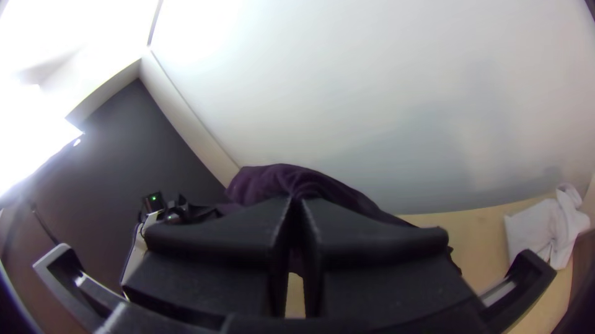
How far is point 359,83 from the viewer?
1.835 ft

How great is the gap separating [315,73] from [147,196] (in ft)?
2.068

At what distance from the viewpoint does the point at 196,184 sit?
164.0 cm

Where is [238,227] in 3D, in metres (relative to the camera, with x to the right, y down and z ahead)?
(-0.015, 0.022, 0.050)

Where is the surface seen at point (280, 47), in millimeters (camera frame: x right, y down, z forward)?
(-54, -292, 615)

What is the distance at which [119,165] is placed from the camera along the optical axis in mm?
1223

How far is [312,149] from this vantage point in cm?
84.0

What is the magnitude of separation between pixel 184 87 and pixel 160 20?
1.402 feet

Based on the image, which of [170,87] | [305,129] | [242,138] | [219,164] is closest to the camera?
[305,129]

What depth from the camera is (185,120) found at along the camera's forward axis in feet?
4.462

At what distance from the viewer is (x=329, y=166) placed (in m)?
0.853

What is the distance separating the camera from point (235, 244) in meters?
0.039

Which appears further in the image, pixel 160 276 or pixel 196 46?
pixel 196 46

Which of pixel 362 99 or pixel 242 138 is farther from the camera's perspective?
pixel 242 138

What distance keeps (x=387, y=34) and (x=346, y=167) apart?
20.44 inches

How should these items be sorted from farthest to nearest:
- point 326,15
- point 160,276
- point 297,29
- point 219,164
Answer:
point 219,164 > point 297,29 > point 326,15 > point 160,276

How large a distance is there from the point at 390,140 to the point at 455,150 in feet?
0.700

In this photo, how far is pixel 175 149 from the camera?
5.158 feet

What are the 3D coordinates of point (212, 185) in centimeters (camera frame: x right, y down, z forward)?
(-75.0, 38.6, 173.4)

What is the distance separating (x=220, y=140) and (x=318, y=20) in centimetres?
95.0

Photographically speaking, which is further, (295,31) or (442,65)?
(295,31)

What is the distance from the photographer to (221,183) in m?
1.782

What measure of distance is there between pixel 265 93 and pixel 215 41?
0.305 m
